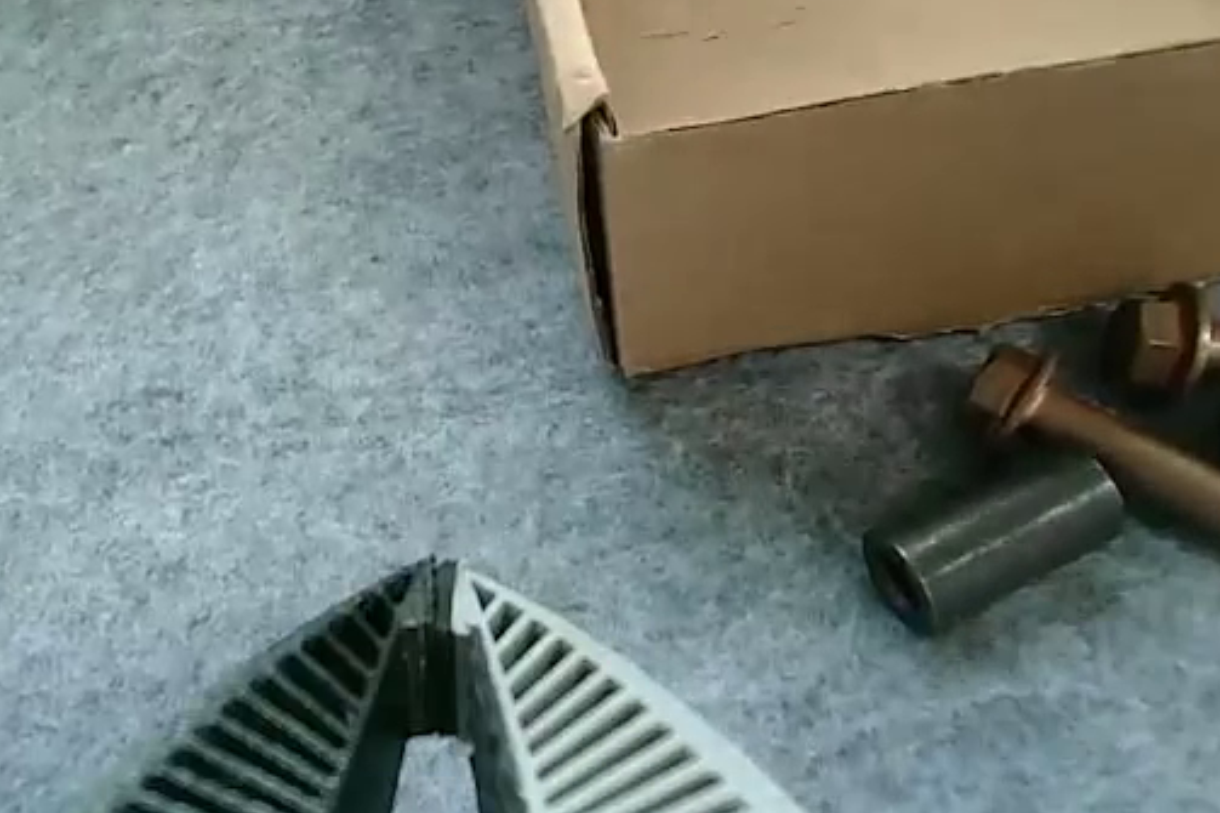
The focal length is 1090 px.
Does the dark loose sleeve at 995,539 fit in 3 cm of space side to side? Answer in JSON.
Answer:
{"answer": true}
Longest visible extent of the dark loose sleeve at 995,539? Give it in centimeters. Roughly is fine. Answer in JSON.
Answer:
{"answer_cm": 4}
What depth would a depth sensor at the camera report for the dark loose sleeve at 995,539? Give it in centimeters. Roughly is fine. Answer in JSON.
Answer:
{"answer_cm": 16}
